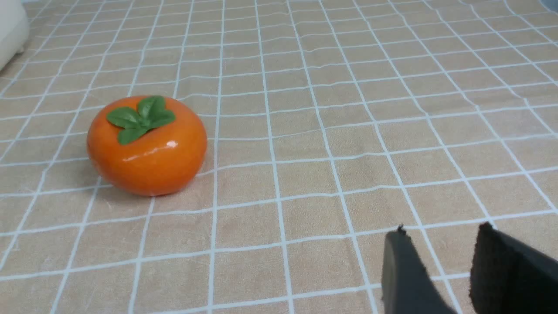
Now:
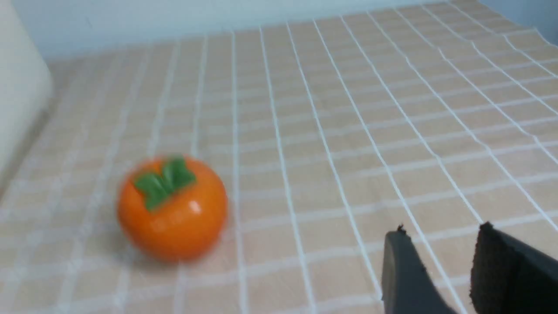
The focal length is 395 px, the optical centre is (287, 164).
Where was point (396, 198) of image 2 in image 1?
[380, 150]
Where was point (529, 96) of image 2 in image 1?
[524, 60]
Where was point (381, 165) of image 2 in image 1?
[368, 119]
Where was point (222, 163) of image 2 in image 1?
[203, 107]
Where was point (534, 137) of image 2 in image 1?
[524, 99]
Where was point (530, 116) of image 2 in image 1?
[522, 79]
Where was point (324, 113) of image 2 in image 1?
[314, 66]
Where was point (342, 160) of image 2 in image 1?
[329, 111]
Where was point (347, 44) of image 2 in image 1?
[344, 1]
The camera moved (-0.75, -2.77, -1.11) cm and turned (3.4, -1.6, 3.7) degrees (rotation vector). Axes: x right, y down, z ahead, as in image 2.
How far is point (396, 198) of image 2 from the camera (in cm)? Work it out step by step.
In image 1: (380, 150)
Lens distortion: small
Without the rotation = (380, 150) rotated by (-3.4, 1.6, -3.7) degrees = (391, 167)
Parallax in y = 167 − 198 = -31 px
Pixels from centre = 167 − 164 = 3 px
Depth = (focal length × move down − pixels from centre × move ahead) ÷ parallax = (395 × (-2.77) − 3 × (-1.11)) ÷ (-31) = (-1094.15 − (-3.33)) ÷ (-31) = -1090.82 ÷ (-31) = 35.2 cm
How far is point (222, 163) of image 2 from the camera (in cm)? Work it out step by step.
In image 1: (203, 107)
Lens distortion: small
Without the rotation = (203, 107) rotated by (-3.4, 1.6, -3.7) degrees = (212, 136)
Parallax in y = 136 − 163 = -27 px
Pixels from centre = 136 − 164 = -28 px
Depth = (focal length × move down − pixels from centre × move ahead) ÷ parallax = (395 × (-2.77) − (-28) × (-1.11)) ÷ (-27) = (-1094.15 − 31.08) ÷ (-27) = -1125.23 ÷ (-27) = 41.7 cm
